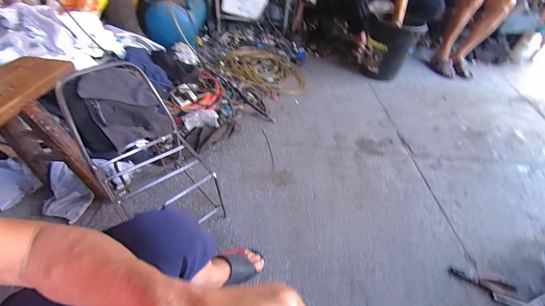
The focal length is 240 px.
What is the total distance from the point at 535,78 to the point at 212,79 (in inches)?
92.67

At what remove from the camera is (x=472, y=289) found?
69.1 cm

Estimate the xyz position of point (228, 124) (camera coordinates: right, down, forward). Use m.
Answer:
(-0.206, -0.134, 1.106)

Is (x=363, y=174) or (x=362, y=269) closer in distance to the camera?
(x=362, y=269)

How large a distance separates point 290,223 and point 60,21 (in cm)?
102.8

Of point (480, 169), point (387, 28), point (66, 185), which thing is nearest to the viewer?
point (66, 185)

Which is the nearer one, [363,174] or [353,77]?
[363,174]

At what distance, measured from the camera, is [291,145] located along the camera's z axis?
1055mm

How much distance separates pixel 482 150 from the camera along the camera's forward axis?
112.7 cm

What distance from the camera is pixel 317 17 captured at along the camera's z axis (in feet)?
5.544

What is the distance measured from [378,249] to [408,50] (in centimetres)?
119.6

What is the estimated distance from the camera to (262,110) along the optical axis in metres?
1.197

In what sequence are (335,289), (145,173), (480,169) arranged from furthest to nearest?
(480,169)
(145,173)
(335,289)

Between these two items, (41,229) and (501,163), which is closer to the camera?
(41,229)

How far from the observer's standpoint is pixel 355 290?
0.676m

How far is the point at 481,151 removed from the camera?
44.25 inches

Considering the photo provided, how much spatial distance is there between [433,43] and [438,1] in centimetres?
41.9

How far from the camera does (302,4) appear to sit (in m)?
1.604

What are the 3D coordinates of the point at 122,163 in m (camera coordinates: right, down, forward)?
(-0.524, 0.038, 0.826)

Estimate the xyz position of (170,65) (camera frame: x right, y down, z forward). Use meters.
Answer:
(-0.462, -0.395, 1.065)

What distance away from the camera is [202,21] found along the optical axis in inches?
66.35

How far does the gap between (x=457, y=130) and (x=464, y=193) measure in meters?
0.422

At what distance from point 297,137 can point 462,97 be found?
114.7 cm
